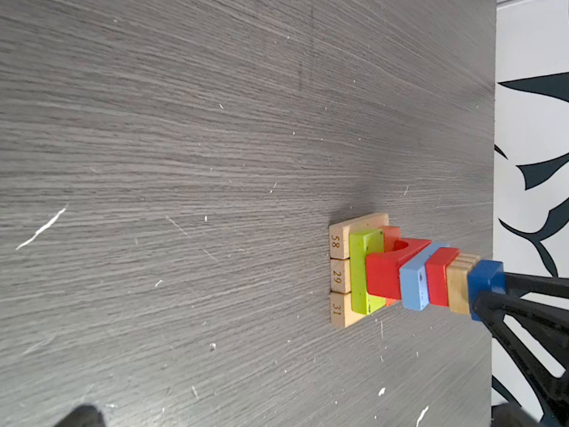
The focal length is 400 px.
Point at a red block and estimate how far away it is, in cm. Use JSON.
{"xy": [442, 257], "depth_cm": 28.3}
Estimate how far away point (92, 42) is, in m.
0.182
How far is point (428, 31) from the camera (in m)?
0.466
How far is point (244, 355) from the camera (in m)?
0.253
